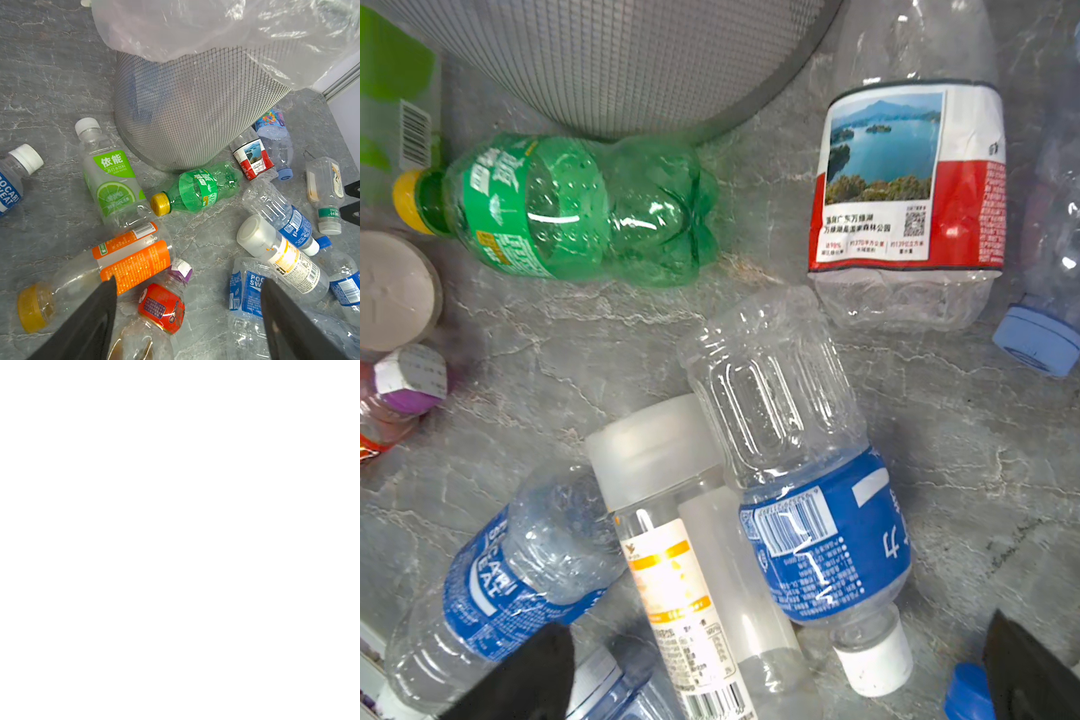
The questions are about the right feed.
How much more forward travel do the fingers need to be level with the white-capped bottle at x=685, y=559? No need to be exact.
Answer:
Approx. 3 in.
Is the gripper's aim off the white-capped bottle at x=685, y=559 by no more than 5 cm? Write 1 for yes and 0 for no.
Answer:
0
